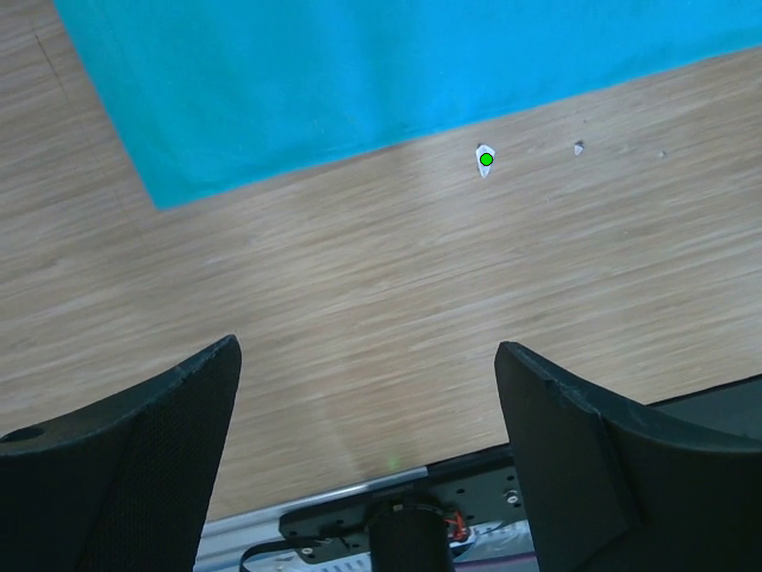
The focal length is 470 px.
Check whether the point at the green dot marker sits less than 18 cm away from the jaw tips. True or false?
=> true
